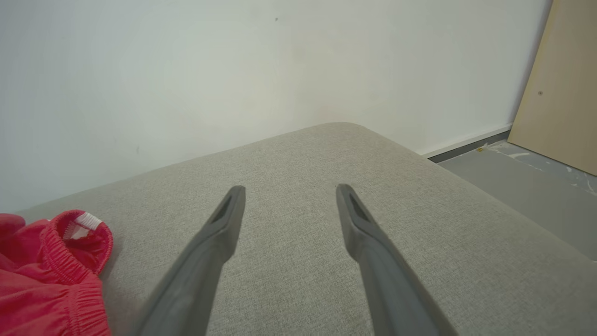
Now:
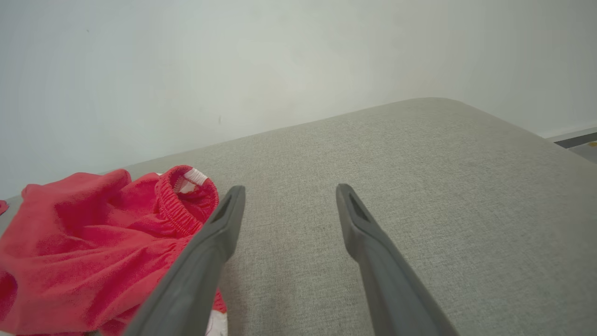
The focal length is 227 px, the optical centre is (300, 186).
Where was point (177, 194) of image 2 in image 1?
[65, 241]
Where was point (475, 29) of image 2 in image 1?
[371, 62]
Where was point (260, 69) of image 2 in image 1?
[175, 98]
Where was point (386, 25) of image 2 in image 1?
[294, 59]
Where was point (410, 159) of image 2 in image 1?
[305, 184]
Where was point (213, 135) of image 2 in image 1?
[130, 166]
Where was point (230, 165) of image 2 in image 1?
[135, 202]
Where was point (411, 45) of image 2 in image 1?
[318, 76]
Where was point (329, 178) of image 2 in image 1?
hidden
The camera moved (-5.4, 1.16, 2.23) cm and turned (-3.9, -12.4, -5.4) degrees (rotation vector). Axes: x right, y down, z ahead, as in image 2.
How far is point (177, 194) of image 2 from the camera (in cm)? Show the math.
In image 1: (65, 241)
Lens distortion: too large to triangulate
Depth ≈ 22.4 cm
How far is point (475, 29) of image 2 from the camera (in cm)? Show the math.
In image 1: (371, 62)
Lens distortion: too large to triangulate
Depth ≈ 47.2 cm
